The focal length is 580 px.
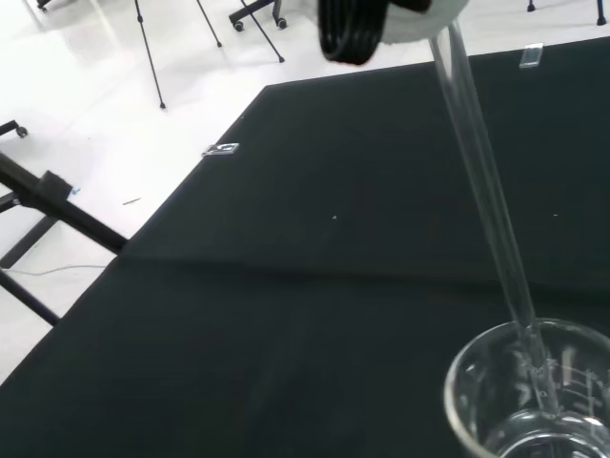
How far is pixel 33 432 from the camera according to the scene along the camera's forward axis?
1.427 feet

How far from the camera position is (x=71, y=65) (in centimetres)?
418.7

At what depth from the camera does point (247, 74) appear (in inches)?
114.95

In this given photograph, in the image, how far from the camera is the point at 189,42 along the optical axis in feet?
11.945

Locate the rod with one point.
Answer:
[485, 196]

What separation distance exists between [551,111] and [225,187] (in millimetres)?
325

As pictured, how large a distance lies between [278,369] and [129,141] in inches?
102.19

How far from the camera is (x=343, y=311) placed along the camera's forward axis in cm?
42.1

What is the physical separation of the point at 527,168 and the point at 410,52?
2.163 metres

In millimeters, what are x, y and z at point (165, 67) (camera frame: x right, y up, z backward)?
(-838, 959, -3447)

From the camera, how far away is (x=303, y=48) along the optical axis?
2.941 meters

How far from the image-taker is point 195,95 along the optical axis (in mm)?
2945

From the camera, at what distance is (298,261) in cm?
48.2

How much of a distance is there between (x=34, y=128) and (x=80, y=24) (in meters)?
2.088

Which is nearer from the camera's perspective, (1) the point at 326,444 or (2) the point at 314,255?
(1) the point at 326,444

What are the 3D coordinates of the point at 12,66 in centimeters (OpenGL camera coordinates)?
(-240.5, 133.7, -479.4)

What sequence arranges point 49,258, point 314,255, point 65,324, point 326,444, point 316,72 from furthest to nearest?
1. point 316,72
2. point 49,258
3. point 65,324
4. point 314,255
5. point 326,444

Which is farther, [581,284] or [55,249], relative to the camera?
[55,249]
